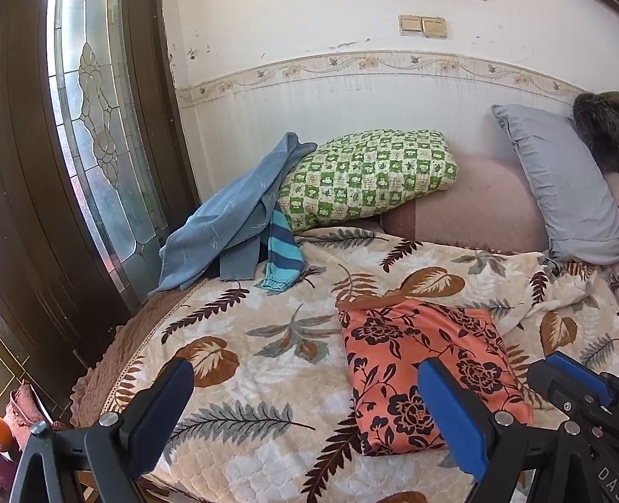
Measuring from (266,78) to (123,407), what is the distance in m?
1.180

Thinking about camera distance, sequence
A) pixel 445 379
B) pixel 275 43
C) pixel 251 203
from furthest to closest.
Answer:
pixel 275 43 → pixel 251 203 → pixel 445 379

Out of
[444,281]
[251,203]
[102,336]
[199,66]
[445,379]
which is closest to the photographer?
[445,379]

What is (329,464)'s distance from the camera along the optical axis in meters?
0.280

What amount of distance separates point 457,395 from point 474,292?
1.869 ft

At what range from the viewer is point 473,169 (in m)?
0.763

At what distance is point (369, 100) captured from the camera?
93.7 centimetres

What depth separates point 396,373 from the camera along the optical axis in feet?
1.066

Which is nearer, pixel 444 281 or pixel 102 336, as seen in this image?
pixel 444 281

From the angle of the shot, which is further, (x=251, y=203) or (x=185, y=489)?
(x=251, y=203)

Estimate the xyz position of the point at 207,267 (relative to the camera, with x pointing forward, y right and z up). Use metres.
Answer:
(0.681, -0.258, -0.039)

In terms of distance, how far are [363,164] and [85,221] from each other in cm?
89.0

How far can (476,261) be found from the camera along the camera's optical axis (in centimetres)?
64.2

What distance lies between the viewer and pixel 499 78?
0.717 meters

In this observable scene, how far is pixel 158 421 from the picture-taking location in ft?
0.237

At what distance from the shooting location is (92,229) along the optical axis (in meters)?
0.743

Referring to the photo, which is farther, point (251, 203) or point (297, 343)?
point (251, 203)

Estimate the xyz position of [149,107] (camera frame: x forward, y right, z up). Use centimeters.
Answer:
(91.6, -64.8, 61.5)

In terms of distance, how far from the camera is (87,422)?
0.344m

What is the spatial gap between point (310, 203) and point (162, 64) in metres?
0.963

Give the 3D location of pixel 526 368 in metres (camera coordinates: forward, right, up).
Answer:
(0.357, 0.391, -0.194)

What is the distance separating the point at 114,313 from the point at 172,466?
2.439 ft

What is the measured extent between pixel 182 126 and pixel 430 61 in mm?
1062
